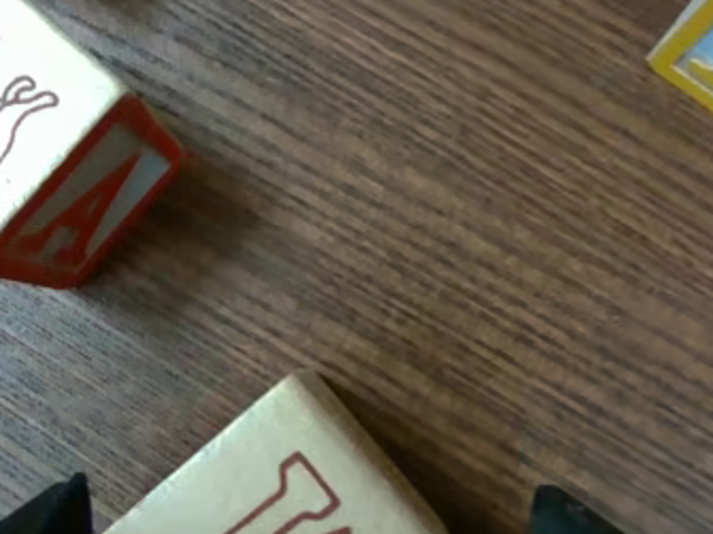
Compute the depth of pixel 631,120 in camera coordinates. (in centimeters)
Around 11 cm.
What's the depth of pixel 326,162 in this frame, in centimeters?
Estimated at 11 cm.
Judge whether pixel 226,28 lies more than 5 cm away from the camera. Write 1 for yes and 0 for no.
1
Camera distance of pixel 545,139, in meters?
Depth: 0.11 m.
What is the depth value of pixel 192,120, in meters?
Somewhere near 0.11 m.
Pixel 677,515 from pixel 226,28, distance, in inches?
They're about 4 in apart.
